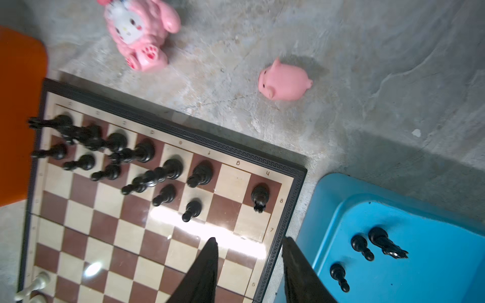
gripper opening for the pink pig seen at (283,81): 4 centimeters
more distant of the pink pig seen at (283,81) / the board seen at (115,248): the board
